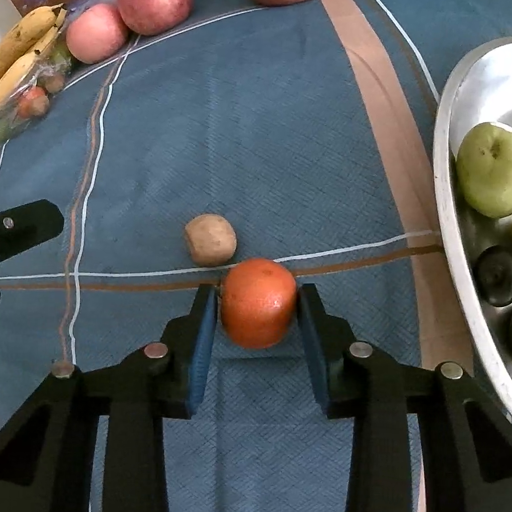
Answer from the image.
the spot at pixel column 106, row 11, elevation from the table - 4 centimetres.
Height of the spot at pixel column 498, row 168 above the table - 4 centimetres.
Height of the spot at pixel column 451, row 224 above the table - 3 centimetres.
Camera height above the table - 14 centimetres.
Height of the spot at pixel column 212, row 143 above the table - 0 centimetres.
